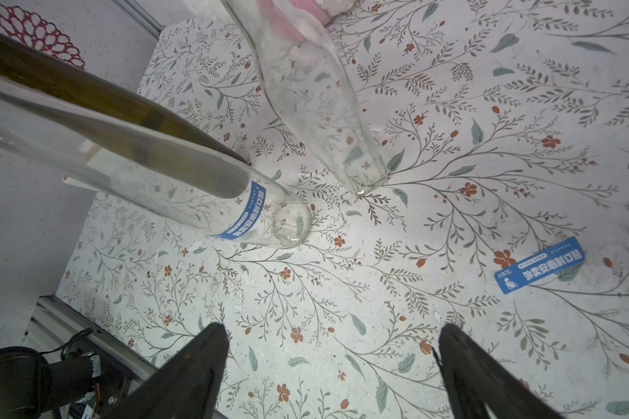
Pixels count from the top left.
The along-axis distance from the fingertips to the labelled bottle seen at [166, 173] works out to 10.4 cm.
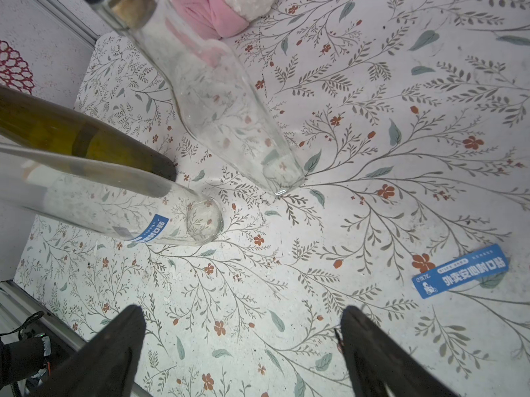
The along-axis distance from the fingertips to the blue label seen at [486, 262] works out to 9.8 cm.
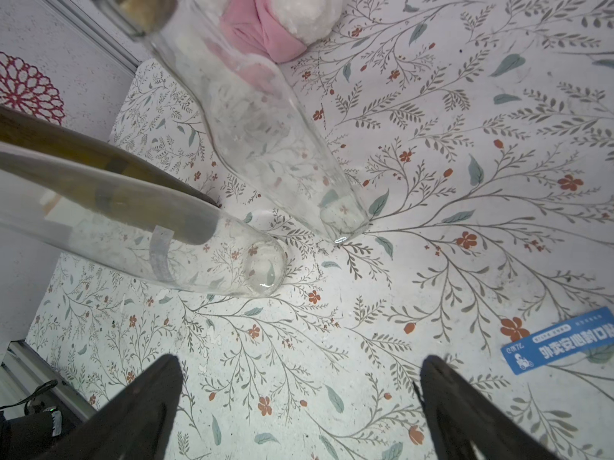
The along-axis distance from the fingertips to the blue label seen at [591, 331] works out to 7.8 cm.
